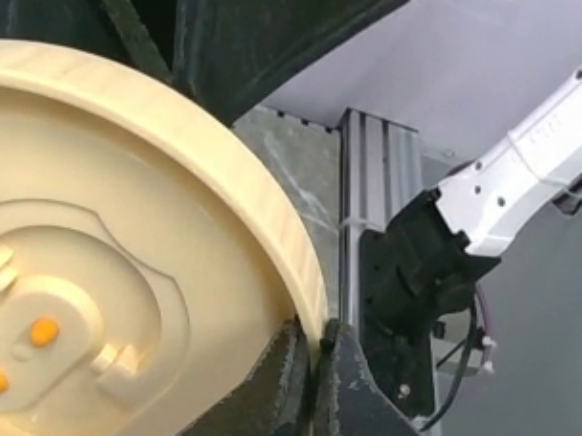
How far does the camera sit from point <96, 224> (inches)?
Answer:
5.6
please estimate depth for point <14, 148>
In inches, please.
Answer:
5.4
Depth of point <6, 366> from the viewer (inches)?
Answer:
6.4
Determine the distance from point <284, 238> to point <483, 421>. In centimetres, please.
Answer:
59.1
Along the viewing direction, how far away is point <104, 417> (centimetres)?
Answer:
16.8
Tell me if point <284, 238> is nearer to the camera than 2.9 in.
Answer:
no
